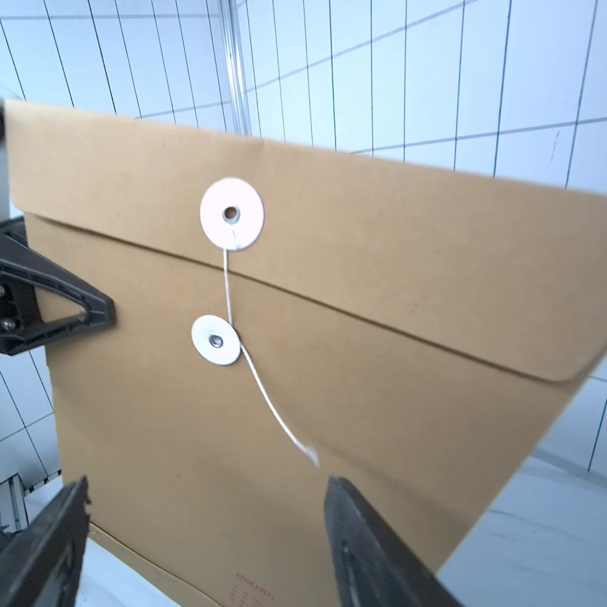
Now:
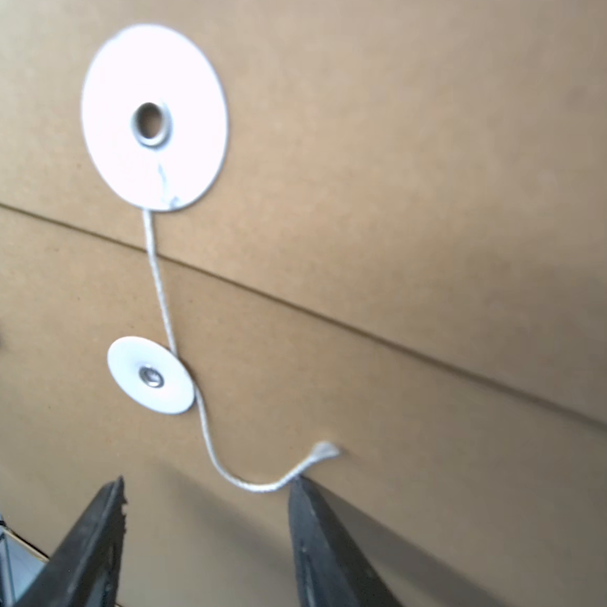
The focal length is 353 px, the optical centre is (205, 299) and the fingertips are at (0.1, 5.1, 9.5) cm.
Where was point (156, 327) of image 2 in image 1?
[222, 309]
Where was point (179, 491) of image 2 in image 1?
[227, 430]
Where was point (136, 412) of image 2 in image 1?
[203, 366]
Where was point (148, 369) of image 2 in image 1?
[215, 336]
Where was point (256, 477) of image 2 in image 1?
[281, 411]
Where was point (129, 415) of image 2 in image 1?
[198, 369]
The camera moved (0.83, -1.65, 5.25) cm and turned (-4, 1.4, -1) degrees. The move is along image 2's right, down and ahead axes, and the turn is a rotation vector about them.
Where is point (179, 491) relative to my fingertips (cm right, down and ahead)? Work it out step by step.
In image 1: (227, 430)
Lens distortion: small
With the camera's turn undone = (227, 430) rotated by (4, -1.4, 1) degrees = (216, 403)
Parallax in y = 403 - 491 = -88 px
Pixels from centre = 403 - 299 = 104 px
Depth = (focal length × move down - pixels from centre × move ahead) / parallax = (353 × (-1.65) - 104 × 5.25) / (-88) = (-582.45 - 546) / (-88) = -1128.45 / (-88) = 12.8 cm
Right of the camera ≈ -0.9 cm
Down from the camera ≈ 6.5 cm
From the fingertips = (right, down, depth) - fingertips = (-0.9, 6.5, 12.8) - (0.1, 5.1, 9.5) = (-1.0, 1.4, 3.3) cm
If I closed now, would that point be between the fingertips? no
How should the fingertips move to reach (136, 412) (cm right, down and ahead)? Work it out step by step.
In image 1: (203, 366)
Lens distortion: small
With the camera's turn undone = (203, 366) rotated by (4, -1.4, 1) degrees = (193, 341)
Parallax in y = 341 - 412 = -71 px
Pixels from centre = 341 - 299 = 42 px
Depth = (focal length × move down - pixels from centre × move ahead) / parallax = (353 × (-1.65) - 42 × 5.25) / (-71) = (-582.45 - 220.5) / (-71) = -802.95 / (-71) = 11.3 cm
Right of the camera ≈ -2.2 cm
Down from the camera ≈ 3.4 cm
From the fingertips = (right, down, depth) - fingertips = (-2.2, 3.4, 11.3) - (0.1, 5.1, 9.5) = (-2.3, -1.7, 1.8) cm
If I closed now, would that point be between the fingertips? no
